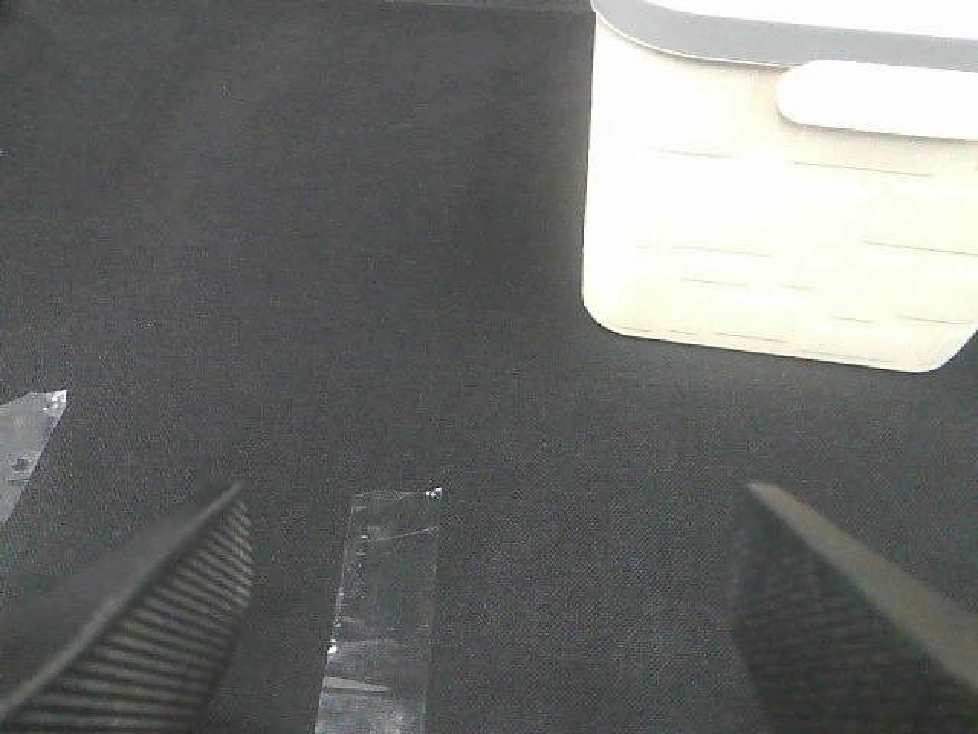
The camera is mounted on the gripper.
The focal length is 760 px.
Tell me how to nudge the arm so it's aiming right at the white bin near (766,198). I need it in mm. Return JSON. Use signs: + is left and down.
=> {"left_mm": -128, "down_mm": -10}
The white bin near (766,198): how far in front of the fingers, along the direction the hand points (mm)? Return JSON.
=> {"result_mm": 237}
